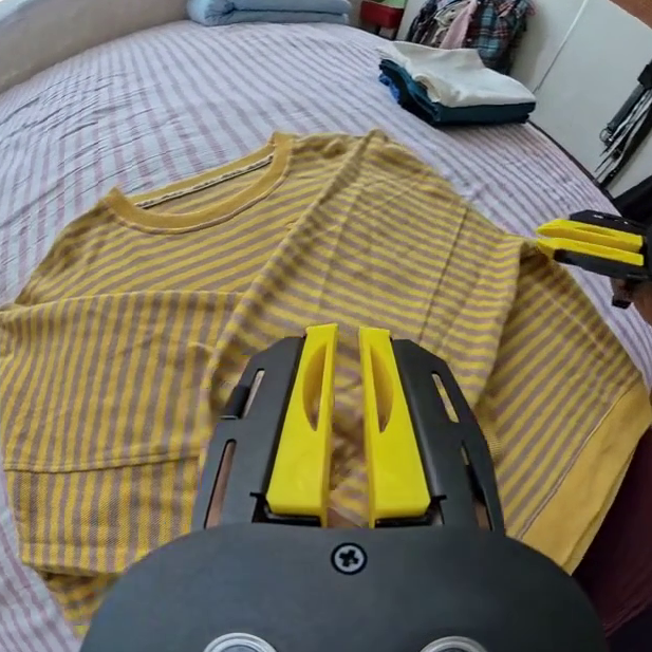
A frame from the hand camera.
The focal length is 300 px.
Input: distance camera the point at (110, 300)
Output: It's 24.7 centimeters away.
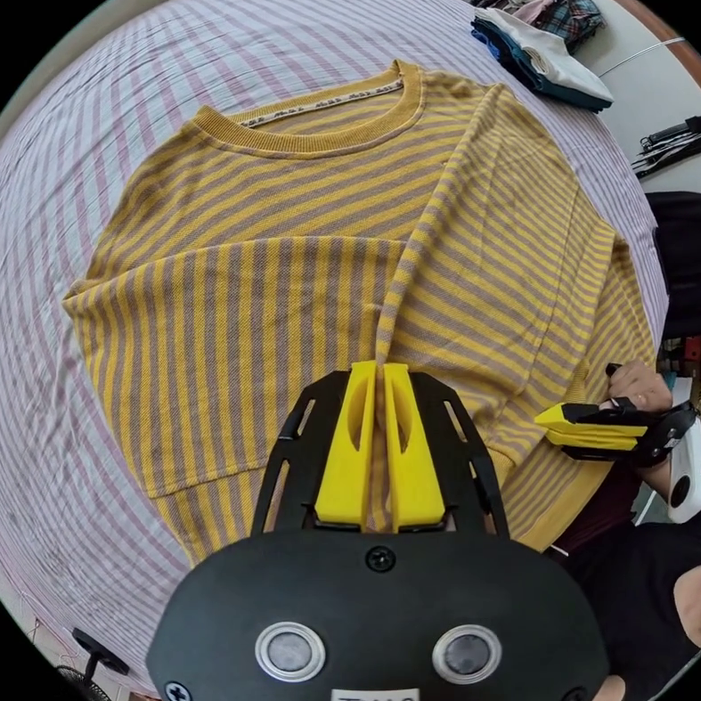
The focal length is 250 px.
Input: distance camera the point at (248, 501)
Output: It's 16.4 centimeters away.
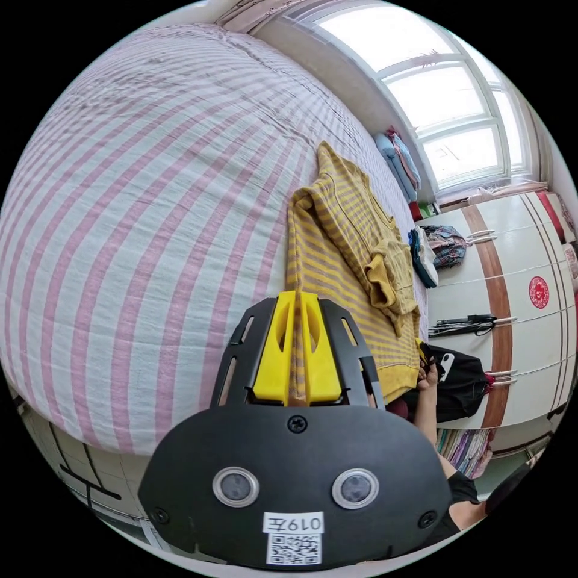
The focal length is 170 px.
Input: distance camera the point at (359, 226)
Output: It's 34.0 centimeters away.
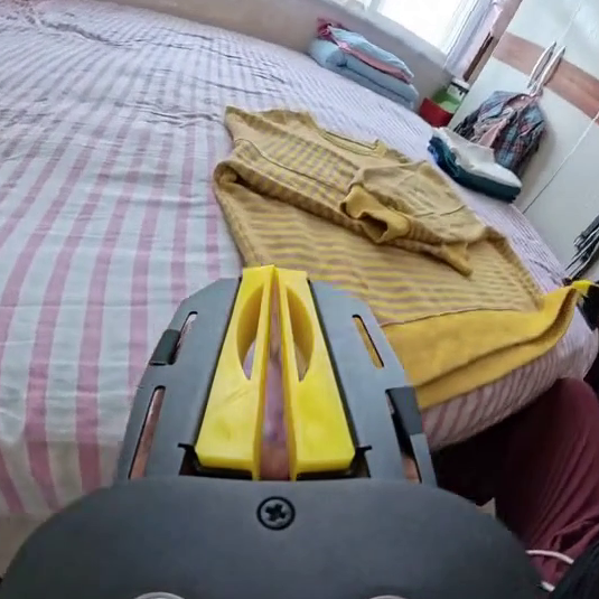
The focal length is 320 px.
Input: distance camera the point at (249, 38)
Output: It's 129.9 centimeters away.
